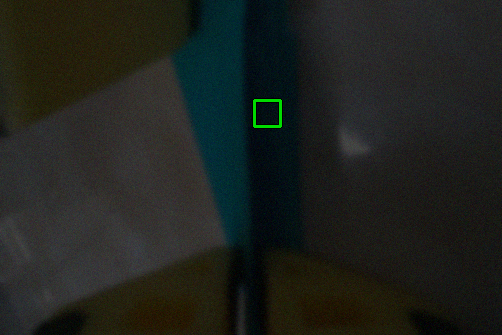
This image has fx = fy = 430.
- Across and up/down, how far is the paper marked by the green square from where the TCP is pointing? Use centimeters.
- right 0.3 cm, up 3.6 cm
